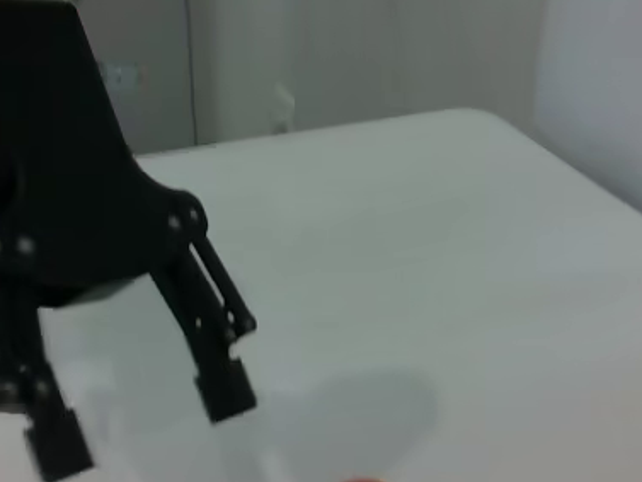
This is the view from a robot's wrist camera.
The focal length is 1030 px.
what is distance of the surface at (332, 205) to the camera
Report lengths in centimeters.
The camera is 70.6 cm from the surface at (332, 205).
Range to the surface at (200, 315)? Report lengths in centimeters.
Looks like 33.4 cm.
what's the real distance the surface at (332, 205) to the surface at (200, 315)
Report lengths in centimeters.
37.8 cm or so.
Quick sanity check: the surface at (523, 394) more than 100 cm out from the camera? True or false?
False
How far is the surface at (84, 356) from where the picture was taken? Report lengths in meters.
Close to 0.546 m.
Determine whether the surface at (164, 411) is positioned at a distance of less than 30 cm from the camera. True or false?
False
